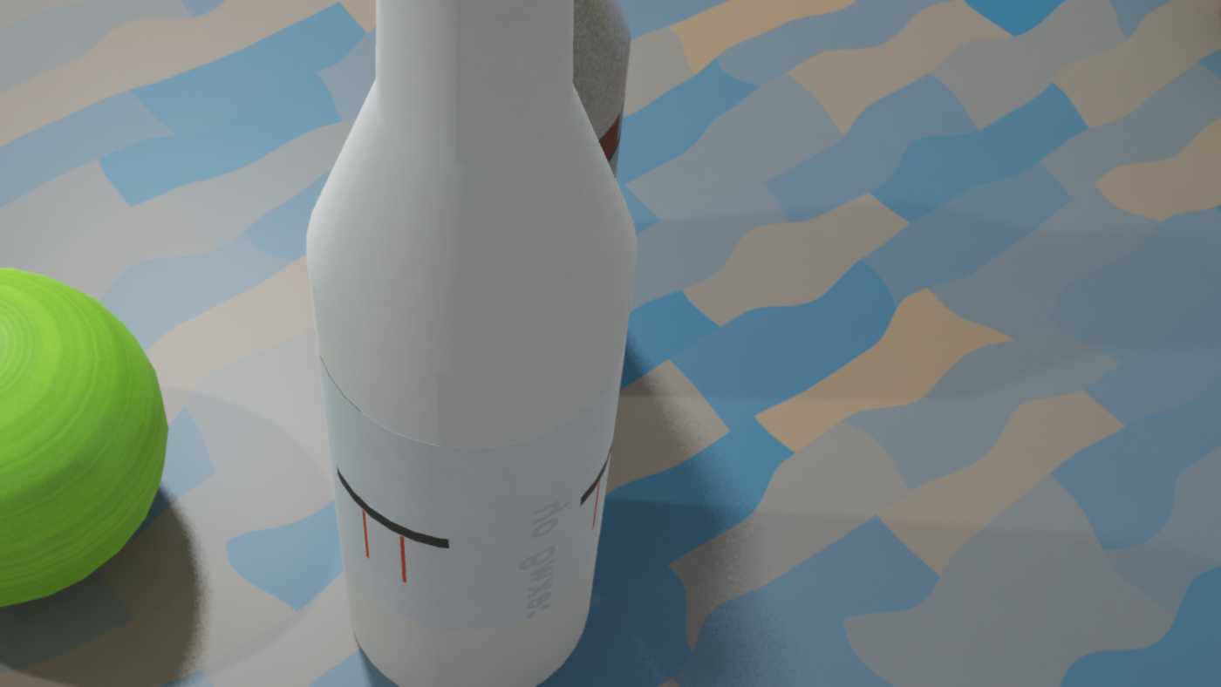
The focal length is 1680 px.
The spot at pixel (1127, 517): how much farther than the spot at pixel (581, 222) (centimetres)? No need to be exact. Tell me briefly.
My estimate is 16cm.

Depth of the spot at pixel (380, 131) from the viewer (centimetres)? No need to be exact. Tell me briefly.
Maybe 27cm.

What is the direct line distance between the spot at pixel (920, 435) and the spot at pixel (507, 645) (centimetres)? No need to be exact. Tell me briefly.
My estimate is 14cm.

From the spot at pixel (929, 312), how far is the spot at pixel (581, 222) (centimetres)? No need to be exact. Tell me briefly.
22cm

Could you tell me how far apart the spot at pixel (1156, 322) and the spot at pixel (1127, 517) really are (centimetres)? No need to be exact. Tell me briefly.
Approximately 7cm.

